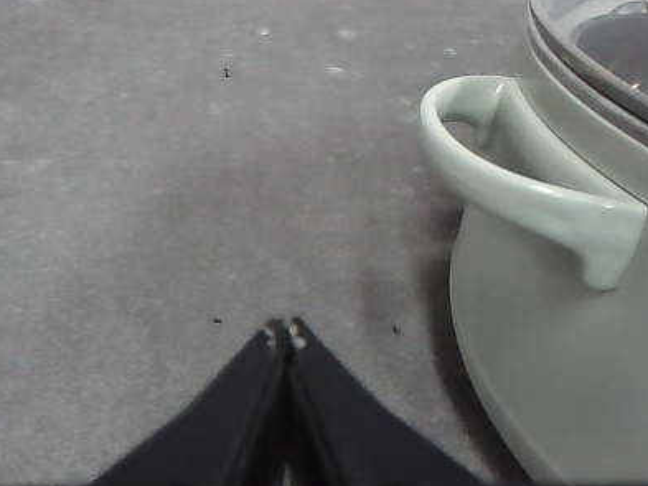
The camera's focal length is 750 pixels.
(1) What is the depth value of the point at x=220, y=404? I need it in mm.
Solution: 99 millimetres
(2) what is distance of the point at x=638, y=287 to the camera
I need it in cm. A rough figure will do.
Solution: 18 centimetres
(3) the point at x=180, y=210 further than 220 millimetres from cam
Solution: Yes
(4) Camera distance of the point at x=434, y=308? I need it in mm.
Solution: 328 millimetres
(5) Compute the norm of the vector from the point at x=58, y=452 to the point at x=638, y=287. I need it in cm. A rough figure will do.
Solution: 19 centimetres
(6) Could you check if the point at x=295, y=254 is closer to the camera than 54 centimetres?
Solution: Yes
